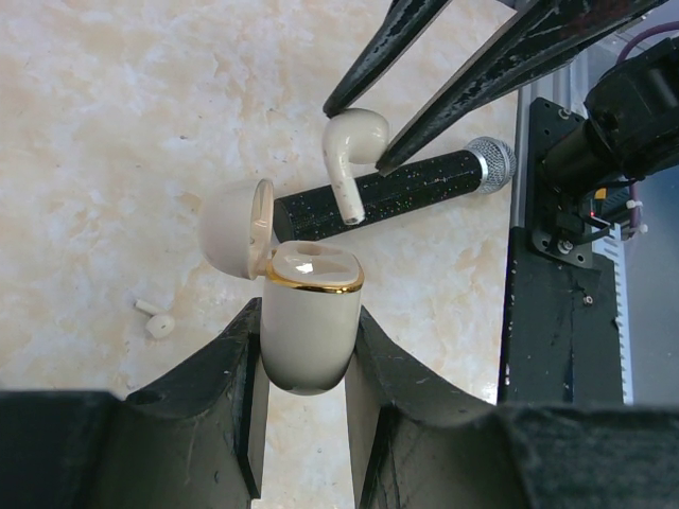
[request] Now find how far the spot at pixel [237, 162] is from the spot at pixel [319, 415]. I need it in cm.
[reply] about 20.3 cm
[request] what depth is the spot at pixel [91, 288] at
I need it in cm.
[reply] about 28.9 cm
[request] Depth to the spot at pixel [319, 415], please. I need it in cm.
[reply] about 31.5 cm
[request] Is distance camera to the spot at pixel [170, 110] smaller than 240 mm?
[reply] nope
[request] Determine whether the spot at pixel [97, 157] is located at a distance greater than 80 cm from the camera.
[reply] nope
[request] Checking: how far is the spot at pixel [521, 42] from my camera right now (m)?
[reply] about 0.105 m
